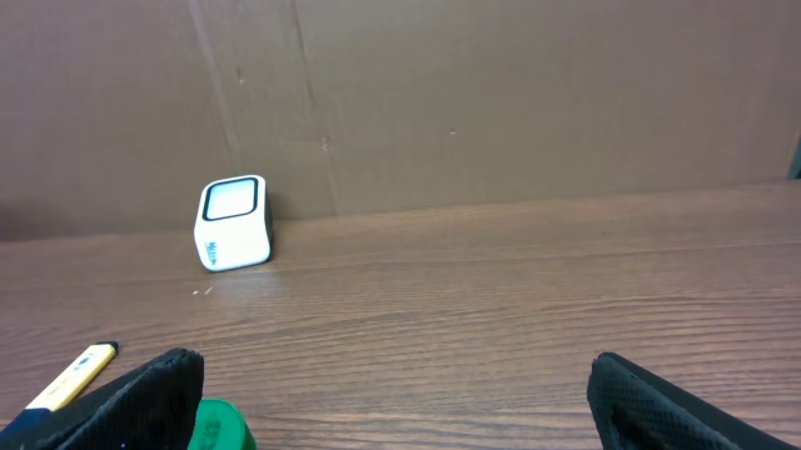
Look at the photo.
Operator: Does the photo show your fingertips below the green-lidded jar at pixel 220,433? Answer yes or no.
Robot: no
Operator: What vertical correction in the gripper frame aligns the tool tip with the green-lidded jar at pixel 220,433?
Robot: 4.4 inches down
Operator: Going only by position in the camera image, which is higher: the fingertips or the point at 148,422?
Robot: the fingertips
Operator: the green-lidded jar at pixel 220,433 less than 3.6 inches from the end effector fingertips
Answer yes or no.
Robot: no
